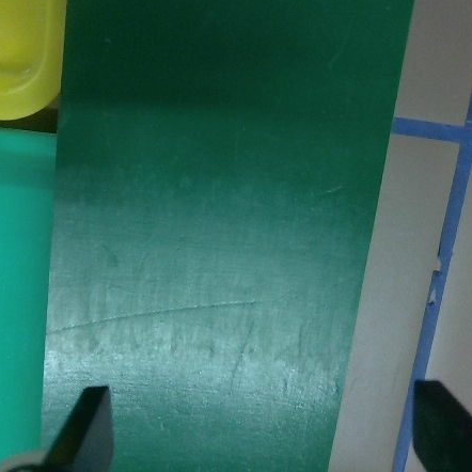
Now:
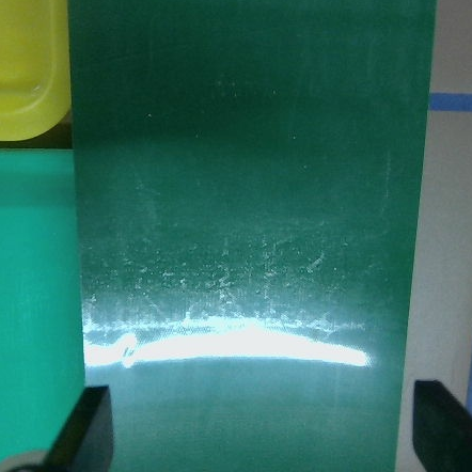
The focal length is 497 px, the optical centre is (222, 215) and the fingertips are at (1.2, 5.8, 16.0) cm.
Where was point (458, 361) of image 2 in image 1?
[400, 371]
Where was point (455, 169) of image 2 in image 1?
[414, 191]
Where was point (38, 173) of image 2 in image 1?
[21, 153]
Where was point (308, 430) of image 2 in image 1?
[252, 426]
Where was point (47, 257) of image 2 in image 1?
[20, 237]
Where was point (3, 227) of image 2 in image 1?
out of view
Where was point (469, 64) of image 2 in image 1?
[436, 95]
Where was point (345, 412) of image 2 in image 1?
[287, 409]
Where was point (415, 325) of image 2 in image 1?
[364, 333]
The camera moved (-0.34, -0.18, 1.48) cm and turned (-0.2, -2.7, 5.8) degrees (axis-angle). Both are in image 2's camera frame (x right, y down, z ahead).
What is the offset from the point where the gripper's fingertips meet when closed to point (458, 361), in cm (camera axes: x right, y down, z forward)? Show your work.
In image 1: (400, 371)
Lens distortion: small
With the camera's turn undone = (400, 371) rotated by (0.2, 2.7, -5.8) degrees = (442, 352)
Shift in x = 442 - 458 = -16 px
Pixels from centre = 442 - 222 = 220 px
Depth = (focal length * move right - pixels from centre * move ahead) / shift = (497 * (-0.34) - 220 * 1.48) / (-16) = (-168.98 - 325.6) / (-16) = -494.58 / (-16) = 30.9 cm
Right of the camera = (x - centre x) * depth / focal length = (458 - 222) * 30.9 / 497 = 14.7 cm
Down from the camera = (y - centre y) * depth / focal length = (361 - 215) * 30.9 / 497 = 9.1 cm
Offset = (right, down, depth) - fingertips = (14.7, 9.1, 30.9) - (1.2, 5.8, 16.0) = (13.5, 3.3, 14.9) cm
Is that point where the fingertips would close? no
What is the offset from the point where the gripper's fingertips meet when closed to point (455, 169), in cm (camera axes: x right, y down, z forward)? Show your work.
In image 1: (414, 191)
Lens distortion: small
With the camera's turn undone = (414, 191) rotated by (0.2, 2.7, -5.8) degrees = (438, 168)
Shift in x = 438 - 455 = -17 px
Pixels from centre = 438 - 222 = 216 px
Depth = (focal length * move right - pixels from centre * move ahead) / shift = (497 * (-0.34) - 216 * 1.48) / (-17) = (-168.98 - 319.68) / (-17) = -488.66 / (-17) = 28.7 cm
Right of the camera = (x - centre x) * depth / focal length = (455 - 222) * 28.7 / 497 = 13.5 cm
Down from the camera = (y - centre y) * depth / focal length = (169 - 215) * 28.7 / 497 = -2.7 cm
Offset = (right, down, depth) - fingertips = (13.5, -2.7, 28.7) - (1.2, 5.8, 16.0) = (12.3, -8.5, 12.7) cm
Is that point where the fingertips would close? no
